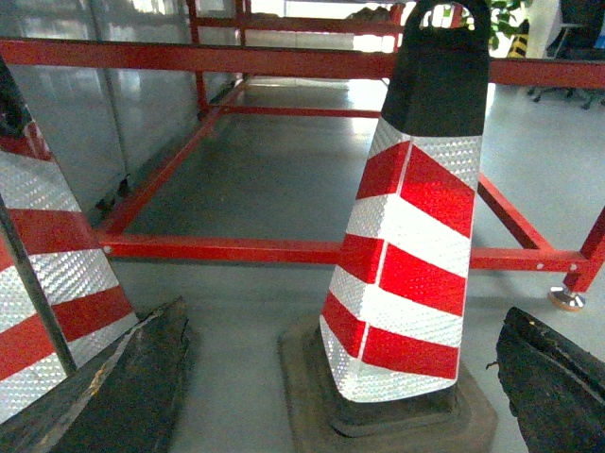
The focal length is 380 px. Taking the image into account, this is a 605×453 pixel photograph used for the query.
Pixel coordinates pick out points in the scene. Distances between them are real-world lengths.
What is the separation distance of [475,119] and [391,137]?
98 millimetres

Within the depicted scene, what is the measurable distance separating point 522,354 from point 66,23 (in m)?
1.204

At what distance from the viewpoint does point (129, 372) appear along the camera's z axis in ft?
0.246

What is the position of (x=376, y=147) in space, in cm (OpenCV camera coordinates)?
(8.9, -11.7, 50.8)

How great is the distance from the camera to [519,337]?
9.1 cm

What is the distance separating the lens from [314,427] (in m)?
0.641

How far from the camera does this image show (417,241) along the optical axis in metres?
0.497

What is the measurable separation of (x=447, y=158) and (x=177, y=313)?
1.392 ft

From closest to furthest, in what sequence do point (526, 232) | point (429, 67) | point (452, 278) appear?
point (429, 67) → point (452, 278) → point (526, 232)

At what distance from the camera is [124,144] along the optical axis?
1.281 meters

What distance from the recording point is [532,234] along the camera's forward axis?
3.248ft

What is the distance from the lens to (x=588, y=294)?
1.004m

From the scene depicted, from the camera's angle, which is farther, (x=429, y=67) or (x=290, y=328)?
(x=290, y=328)

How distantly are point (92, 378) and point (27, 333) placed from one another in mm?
487

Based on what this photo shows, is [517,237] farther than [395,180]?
Yes

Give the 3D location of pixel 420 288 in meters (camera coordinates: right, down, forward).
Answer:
(0.153, 0.074, 0.529)

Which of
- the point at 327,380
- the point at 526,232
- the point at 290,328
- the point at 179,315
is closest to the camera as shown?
the point at 179,315

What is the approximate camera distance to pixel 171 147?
5.649 ft

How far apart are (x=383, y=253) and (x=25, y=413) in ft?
1.504

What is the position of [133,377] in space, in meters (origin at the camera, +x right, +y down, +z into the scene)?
(-0.035, 0.029, 0.076)

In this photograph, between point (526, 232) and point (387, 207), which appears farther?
point (526, 232)

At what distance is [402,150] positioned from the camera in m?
0.447

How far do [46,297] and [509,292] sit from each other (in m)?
1.014
